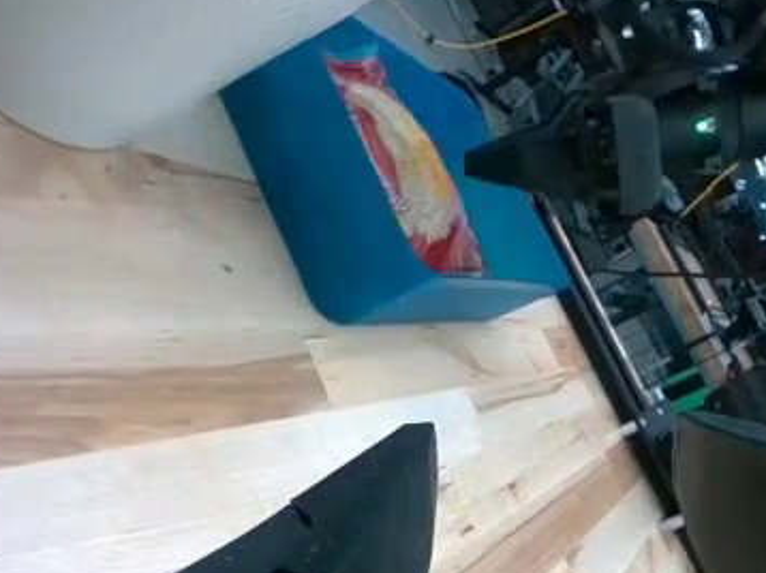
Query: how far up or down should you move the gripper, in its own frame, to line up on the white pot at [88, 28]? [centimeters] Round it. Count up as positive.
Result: 7
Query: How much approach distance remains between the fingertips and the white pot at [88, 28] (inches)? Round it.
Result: 6
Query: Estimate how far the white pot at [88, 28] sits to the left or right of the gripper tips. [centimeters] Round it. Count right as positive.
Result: -14
